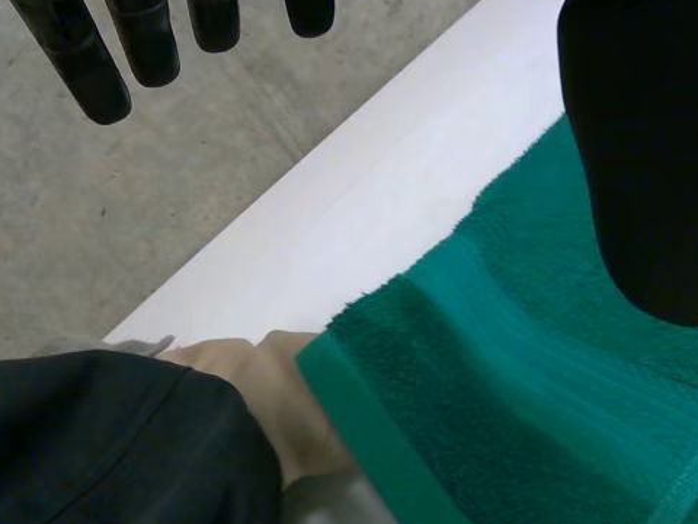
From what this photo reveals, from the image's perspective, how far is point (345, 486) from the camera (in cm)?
24.1

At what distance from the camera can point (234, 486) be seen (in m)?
0.20

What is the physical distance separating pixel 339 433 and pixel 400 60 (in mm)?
568

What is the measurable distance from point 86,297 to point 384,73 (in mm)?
434

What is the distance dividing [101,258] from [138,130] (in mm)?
142

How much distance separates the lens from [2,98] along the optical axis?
518 mm

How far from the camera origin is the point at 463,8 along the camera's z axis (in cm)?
73.0

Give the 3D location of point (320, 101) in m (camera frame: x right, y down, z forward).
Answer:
(-0.034, -0.191, 0.672)

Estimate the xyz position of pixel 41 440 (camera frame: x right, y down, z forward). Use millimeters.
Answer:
(-115, 67, 209)

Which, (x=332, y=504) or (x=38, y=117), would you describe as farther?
(x=38, y=117)

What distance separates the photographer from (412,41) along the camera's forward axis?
708 millimetres

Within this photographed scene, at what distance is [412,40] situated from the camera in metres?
0.71

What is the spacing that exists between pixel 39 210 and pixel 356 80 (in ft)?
1.26

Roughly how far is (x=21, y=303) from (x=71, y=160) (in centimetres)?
15.5

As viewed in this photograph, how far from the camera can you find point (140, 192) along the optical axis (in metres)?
0.60

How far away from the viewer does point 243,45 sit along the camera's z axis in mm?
616

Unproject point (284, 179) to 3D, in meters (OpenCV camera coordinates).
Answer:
(-0.075, -0.095, 0.654)

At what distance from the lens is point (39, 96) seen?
53.4cm

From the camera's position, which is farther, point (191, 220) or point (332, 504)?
point (191, 220)

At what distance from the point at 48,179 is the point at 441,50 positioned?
460 millimetres

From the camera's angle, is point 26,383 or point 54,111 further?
point 54,111
